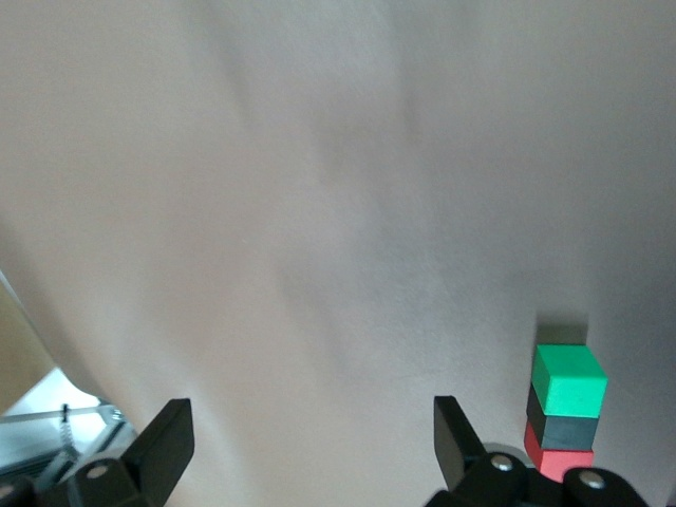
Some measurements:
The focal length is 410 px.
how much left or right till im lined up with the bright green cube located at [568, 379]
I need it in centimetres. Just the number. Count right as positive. +15.5
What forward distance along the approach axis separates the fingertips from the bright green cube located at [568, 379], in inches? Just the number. 3.4
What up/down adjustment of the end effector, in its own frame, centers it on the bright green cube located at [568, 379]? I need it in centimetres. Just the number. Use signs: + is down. +2.9
